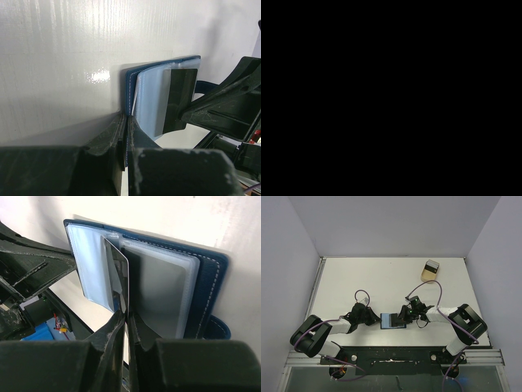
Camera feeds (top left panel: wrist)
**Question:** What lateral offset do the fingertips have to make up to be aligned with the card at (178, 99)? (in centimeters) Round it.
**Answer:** Right 6 cm.

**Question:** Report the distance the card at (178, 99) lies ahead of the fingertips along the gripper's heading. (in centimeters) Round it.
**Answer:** 5 cm.

